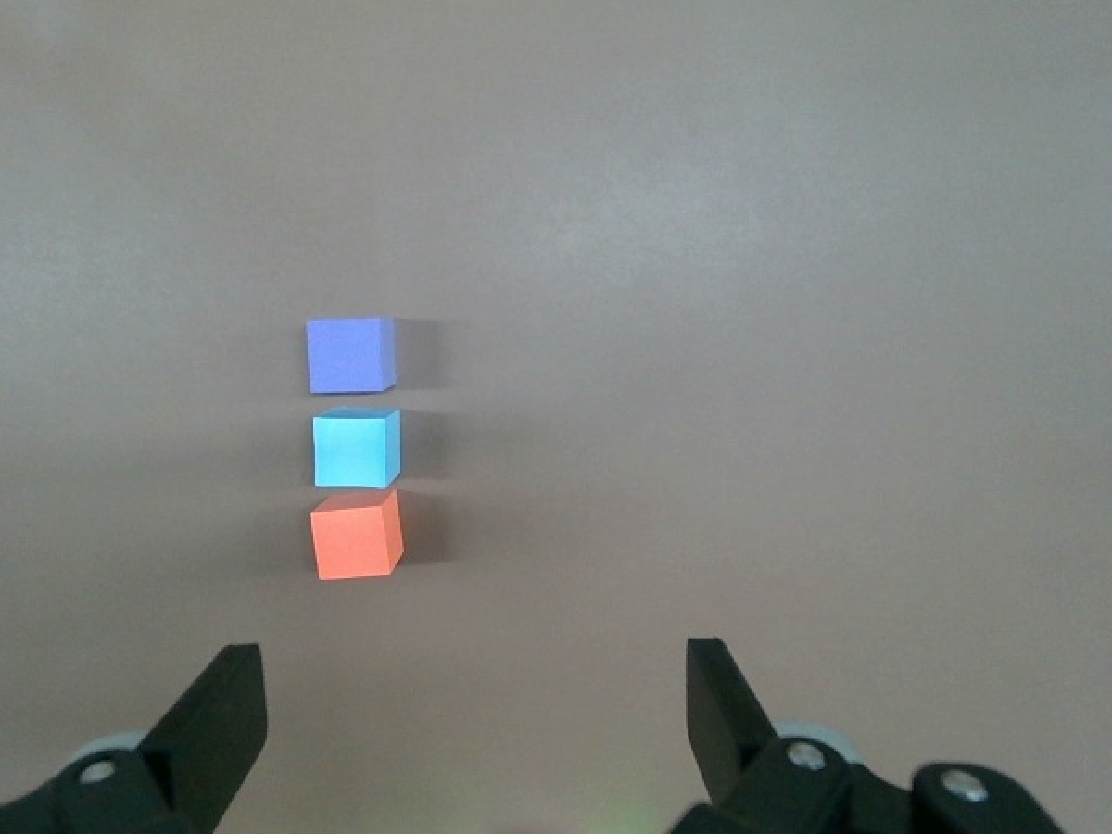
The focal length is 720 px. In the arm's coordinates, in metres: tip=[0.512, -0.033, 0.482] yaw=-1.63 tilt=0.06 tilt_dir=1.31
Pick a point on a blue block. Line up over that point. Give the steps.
Blue block: pixel (356, 440)
Going straight down, the gripper lands at: (536, 402)
Error right in the picture ~ -0.147 m
Error up in the picture ~ -0.024 m
Picture right, in the arm's axes = (cos(yaw), sin(yaw)) = (cos(-1.63), sin(-1.63)) = (-0.059, -0.998)
Picture up, in the arm's axes = (-sin(yaw), cos(yaw)) = (0.998, -0.059)
Move = error right * picture right + error up * picture up = -0.147 * (-0.059, -0.998) + (-0.024) * (0.998, -0.059) = (-0.015, 0.148) m
Goal = tip + move = (0.512, -0.033) + (-0.015, 0.148) = (0.497, 0.115) m
Length of the move = sqrt((-0.015)**2 + 0.148**2) = 0.149 m
Lined up before moving (within 0.02 m)? 0.149 >= 0.02, so no
